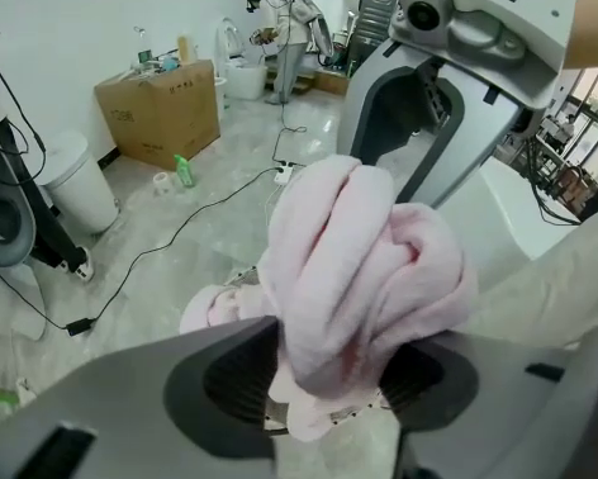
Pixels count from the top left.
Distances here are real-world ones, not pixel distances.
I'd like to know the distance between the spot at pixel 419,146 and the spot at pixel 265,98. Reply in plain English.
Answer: My estimate is 2.06 m.
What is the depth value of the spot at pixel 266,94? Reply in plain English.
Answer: It's about 2.20 m away.
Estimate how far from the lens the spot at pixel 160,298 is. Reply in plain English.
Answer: It's about 0.80 m away.
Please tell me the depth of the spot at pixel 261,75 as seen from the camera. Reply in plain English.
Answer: Roughly 1.91 m from the viewpoint.
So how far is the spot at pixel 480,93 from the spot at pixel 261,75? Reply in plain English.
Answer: ~2.76 m
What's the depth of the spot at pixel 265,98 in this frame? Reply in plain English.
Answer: I'd estimate 2.12 m.
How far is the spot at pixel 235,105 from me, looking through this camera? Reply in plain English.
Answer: Maybe 1.92 m.
